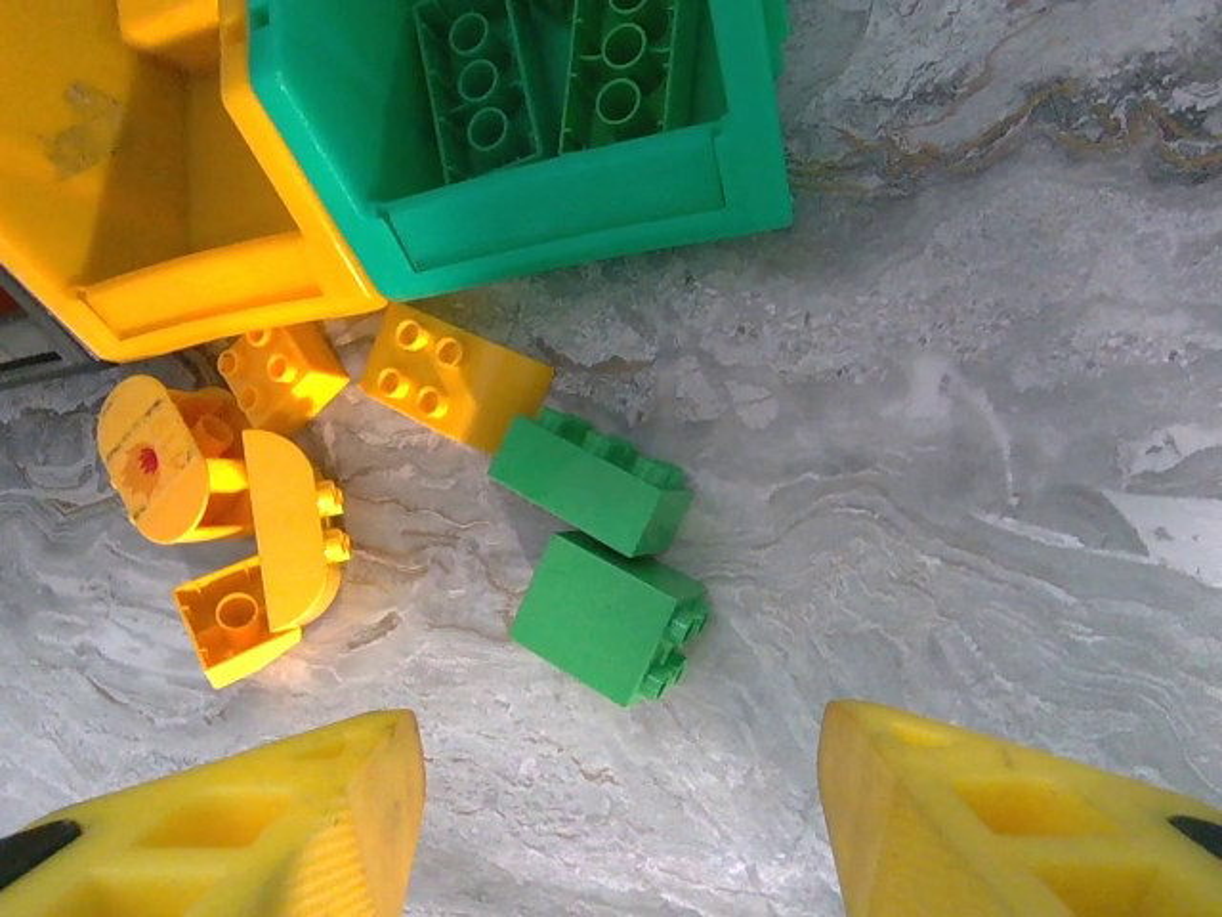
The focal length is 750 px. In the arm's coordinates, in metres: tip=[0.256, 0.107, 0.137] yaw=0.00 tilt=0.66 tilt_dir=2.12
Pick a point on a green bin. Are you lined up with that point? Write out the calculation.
Green bin: pixel (575, 213)
Where the gripper would land, going straight down: (786, 629)
Gap right in the picture ≈ -0.042 m
Gap up in the picture ≈ 0.109 m
Picture right, in the arm's axes = (cos(yaw), sin(yaw)) = (cos(0.00), sin(0.00)) = (1.000, 0.000)
Picture up, in the arm's axes = (-sin(yaw), cos(yaw)) = (0.000, 1.000)
Move = gap right · picture right + gap up · picture up = -0.042 · (1.000, 0.000) + 0.109 · (0.000, 1.000) = (-0.042, 0.109) m
Goal = tip + move = (0.256, 0.107) + (-0.042, 0.109) = (0.214, 0.216) m
Length of the move = √((-0.042)² + 0.109²) = 0.117 m
Lined up (within 0.02 m)? 0.117 ≥ 0.02, so no
